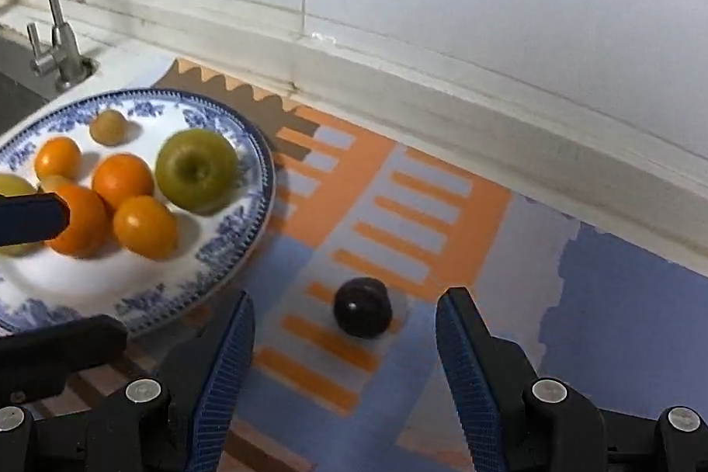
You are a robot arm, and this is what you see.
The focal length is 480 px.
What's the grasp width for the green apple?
Around 49 millimeters
